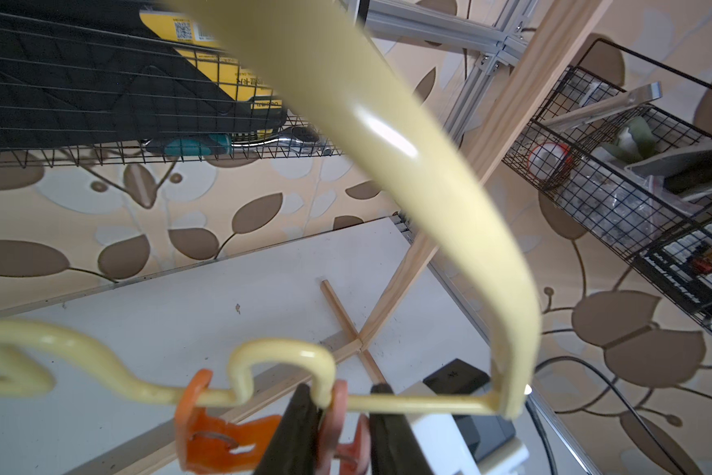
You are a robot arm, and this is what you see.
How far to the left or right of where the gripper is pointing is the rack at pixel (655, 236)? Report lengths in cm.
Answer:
right 33.1
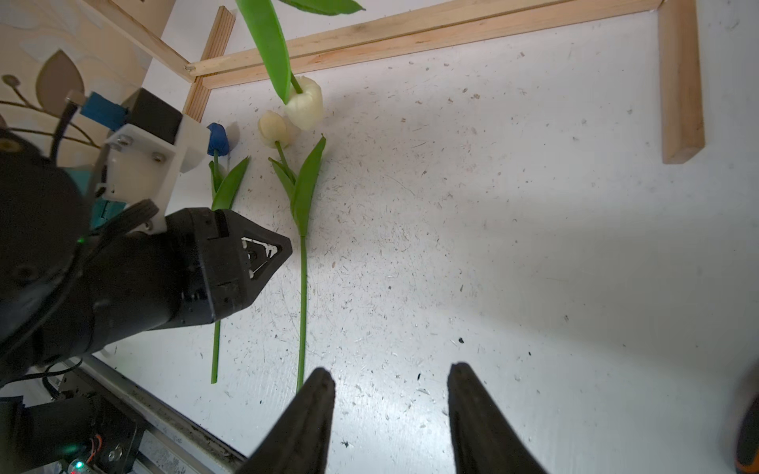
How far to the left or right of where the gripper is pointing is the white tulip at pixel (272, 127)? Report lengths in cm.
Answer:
left 14.5
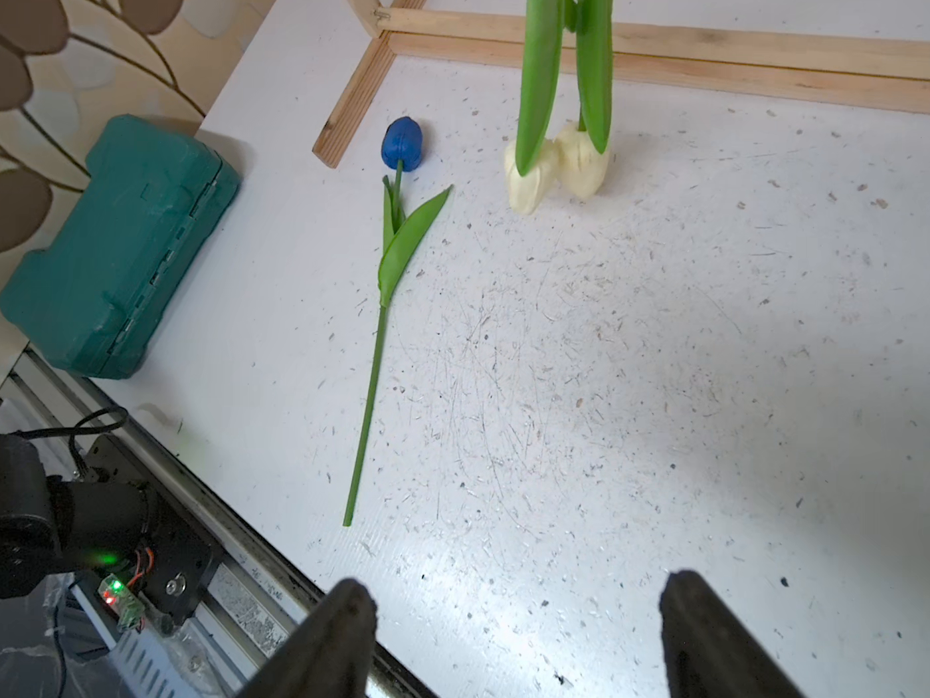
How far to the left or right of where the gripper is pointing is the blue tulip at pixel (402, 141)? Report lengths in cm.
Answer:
left 9.6
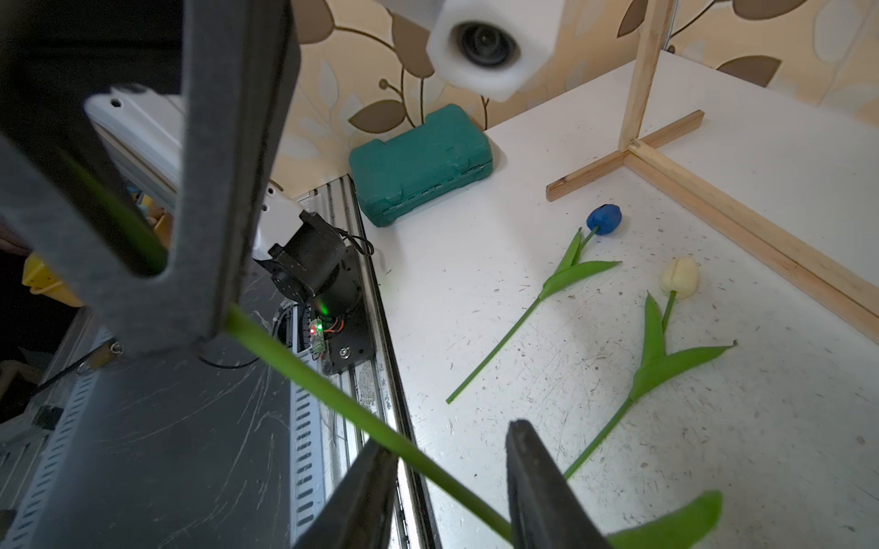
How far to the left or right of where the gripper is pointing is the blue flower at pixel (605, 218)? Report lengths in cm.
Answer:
right 20.3
